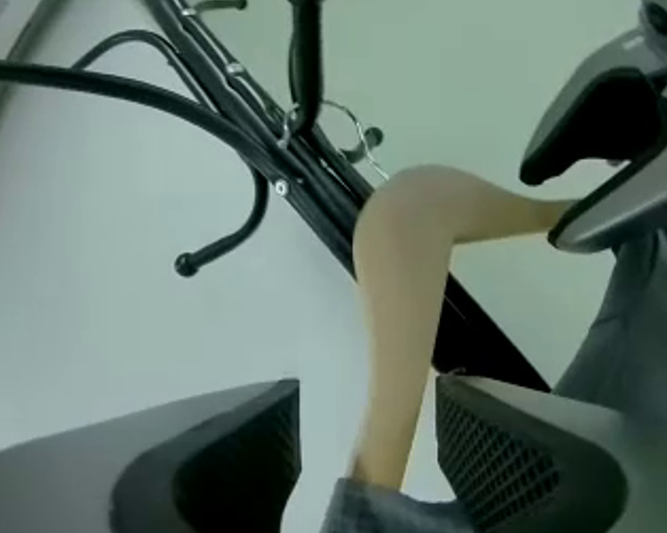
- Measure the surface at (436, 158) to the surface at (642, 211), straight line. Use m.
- approx. 0.598 meters
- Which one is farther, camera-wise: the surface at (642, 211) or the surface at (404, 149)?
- the surface at (404, 149)
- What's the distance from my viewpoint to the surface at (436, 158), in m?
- approx. 0.656 meters
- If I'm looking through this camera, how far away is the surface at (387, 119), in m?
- approx. 0.681 meters
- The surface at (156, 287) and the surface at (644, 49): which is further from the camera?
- the surface at (156, 287)
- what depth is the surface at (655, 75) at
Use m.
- approx. 0.094 meters
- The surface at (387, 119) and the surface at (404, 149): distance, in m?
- approx. 0.084 meters
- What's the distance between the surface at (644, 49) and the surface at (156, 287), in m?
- approx. 0.863 meters
